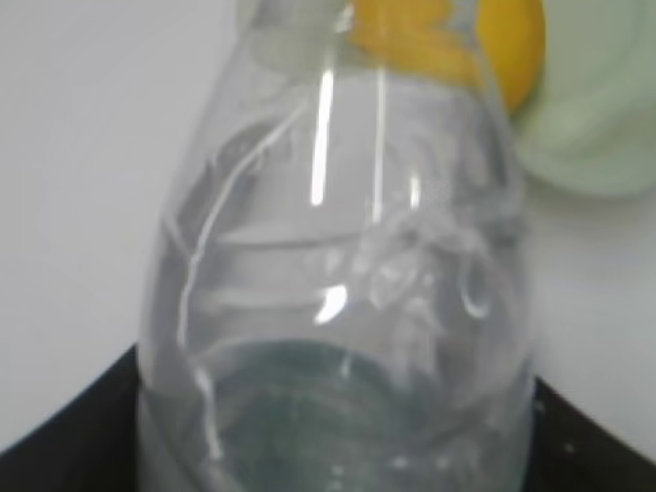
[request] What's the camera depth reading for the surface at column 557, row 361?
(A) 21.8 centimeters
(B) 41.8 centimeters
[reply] (A) 21.8 centimeters
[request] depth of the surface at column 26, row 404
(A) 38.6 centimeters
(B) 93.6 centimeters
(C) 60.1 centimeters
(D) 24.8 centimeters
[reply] (D) 24.8 centimeters
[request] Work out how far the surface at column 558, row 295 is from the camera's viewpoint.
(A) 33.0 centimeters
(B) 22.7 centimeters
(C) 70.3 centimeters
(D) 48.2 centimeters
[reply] (B) 22.7 centimeters
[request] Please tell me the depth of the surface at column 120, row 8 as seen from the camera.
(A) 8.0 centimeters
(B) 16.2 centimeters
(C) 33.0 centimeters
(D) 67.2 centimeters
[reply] (C) 33.0 centimeters
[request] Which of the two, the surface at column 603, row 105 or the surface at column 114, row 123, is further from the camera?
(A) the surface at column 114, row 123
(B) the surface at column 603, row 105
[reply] (A) the surface at column 114, row 123
